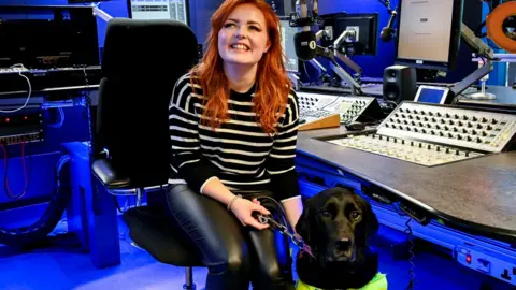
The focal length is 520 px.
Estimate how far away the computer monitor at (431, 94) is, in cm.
200.8
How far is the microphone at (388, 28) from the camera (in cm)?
247.3
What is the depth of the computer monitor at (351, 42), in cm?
278.9
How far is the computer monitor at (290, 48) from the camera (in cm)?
302.0
